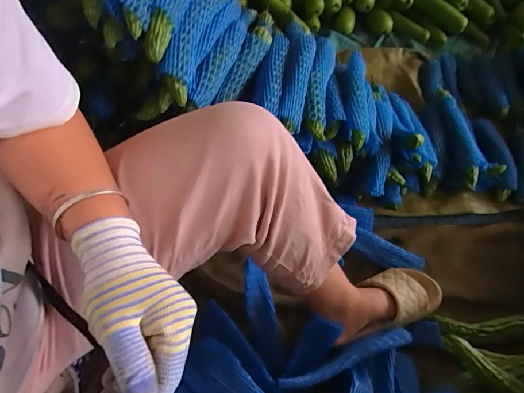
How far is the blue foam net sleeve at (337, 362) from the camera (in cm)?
54.0
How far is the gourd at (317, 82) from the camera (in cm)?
70.4
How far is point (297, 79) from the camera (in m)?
0.659
